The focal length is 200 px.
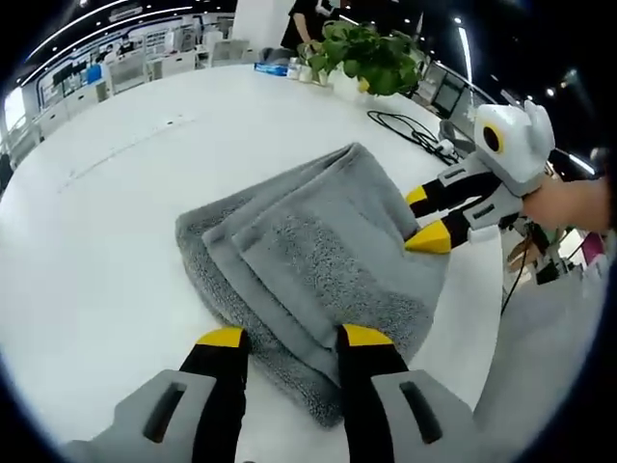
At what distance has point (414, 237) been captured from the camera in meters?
0.170

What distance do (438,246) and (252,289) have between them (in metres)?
0.158

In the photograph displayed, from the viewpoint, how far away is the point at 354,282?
0.128 metres

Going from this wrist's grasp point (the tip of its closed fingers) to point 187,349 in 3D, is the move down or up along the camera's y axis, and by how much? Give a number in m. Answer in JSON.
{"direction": "down", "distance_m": 0.025}

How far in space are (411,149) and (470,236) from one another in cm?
34.0

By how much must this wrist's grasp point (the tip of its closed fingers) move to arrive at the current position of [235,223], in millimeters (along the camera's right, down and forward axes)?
(-42, -58, 6)

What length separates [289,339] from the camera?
0.328 feet

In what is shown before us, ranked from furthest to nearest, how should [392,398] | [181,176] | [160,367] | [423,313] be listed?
[181,176] > [423,313] > [160,367] > [392,398]

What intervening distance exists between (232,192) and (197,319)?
124mm

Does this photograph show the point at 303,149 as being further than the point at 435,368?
Yes

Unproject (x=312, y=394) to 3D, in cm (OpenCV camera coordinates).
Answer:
(0.6, 8.7, 8.7)

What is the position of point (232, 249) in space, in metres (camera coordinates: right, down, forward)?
(-0.043, 0.009, 0.120)

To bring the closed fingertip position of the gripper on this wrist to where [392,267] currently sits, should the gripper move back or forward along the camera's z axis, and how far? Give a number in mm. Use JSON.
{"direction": "forward", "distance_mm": 22}

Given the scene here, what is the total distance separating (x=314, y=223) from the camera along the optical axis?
0.140m

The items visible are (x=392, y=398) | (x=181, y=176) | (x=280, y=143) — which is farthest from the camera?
(x=280, y=143)

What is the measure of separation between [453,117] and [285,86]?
693.0cm

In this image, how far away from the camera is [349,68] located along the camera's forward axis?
0.401 m

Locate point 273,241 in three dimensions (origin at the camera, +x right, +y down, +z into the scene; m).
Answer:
(-0.018, 0.004, 0.127)

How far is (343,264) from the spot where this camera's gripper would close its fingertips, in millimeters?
43

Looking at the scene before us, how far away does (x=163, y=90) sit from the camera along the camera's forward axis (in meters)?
0.386

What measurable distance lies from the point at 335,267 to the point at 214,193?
0.137m

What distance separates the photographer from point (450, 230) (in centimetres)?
14.7

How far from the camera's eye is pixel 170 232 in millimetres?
149

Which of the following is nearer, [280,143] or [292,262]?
[292,262]

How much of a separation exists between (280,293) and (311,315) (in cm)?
2.2

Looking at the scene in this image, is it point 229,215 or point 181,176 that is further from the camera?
point 181,176

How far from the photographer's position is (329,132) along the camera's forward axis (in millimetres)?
325
